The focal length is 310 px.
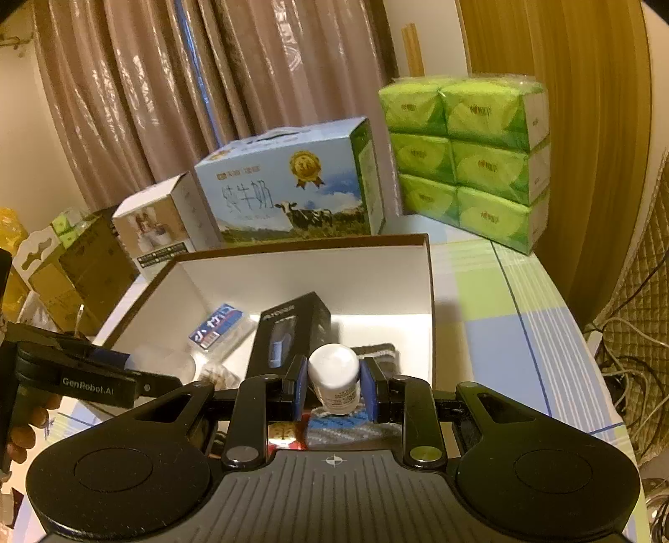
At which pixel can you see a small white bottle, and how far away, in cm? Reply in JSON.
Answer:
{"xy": [334, 376], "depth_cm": 12.5}

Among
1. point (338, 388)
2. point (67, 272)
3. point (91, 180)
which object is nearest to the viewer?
point (338, 388)

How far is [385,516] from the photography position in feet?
0.132

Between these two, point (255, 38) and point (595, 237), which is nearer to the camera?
point (595, 237)

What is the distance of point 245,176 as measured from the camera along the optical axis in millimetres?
420

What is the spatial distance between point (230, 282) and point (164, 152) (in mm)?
1071

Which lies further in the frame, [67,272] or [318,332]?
[67,272]

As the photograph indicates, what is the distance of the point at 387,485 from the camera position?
47mm

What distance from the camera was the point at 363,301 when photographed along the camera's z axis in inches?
14.24

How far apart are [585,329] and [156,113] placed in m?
1.619

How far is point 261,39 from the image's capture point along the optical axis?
76.8 cm

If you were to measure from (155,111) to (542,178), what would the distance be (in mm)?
1335

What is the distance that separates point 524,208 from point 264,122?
88.3 cm

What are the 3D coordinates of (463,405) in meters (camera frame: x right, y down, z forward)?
(0.036, 0.033, 0.076)

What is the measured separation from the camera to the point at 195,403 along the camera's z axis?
0.075m

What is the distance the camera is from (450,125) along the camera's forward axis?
0.357m

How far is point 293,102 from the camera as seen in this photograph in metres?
0.893

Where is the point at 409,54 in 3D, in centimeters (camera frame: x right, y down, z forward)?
(18.6, -55.6, 57.6)
